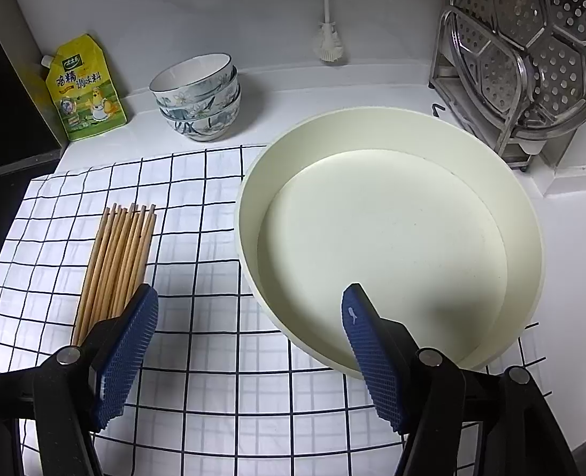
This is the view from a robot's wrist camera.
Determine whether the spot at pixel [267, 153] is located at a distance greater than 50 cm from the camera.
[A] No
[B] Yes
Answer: [A]
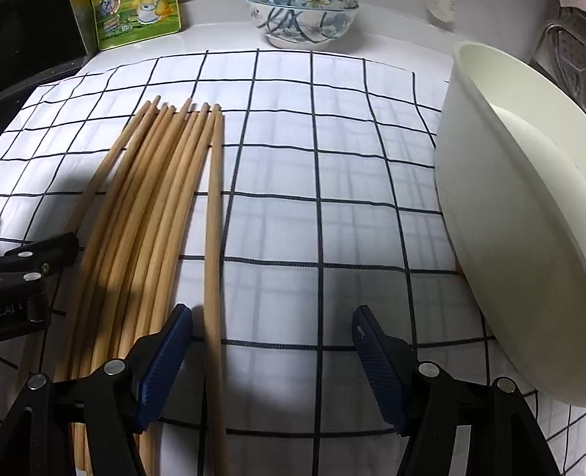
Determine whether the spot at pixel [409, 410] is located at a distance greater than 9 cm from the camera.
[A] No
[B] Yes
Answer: [A]
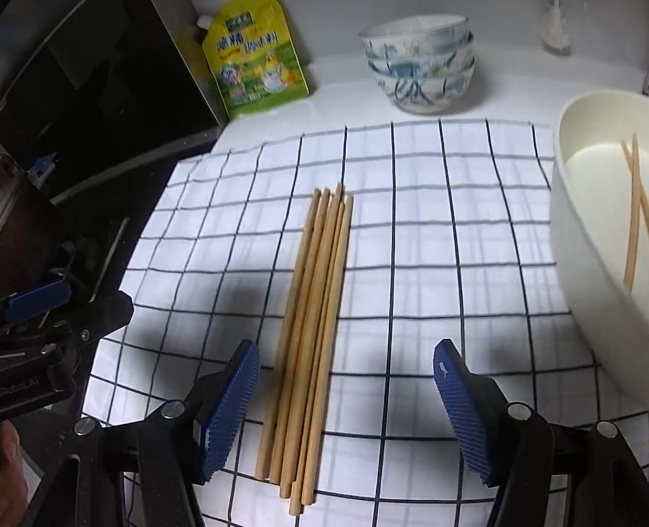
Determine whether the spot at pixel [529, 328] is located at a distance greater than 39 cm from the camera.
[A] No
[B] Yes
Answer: [A]
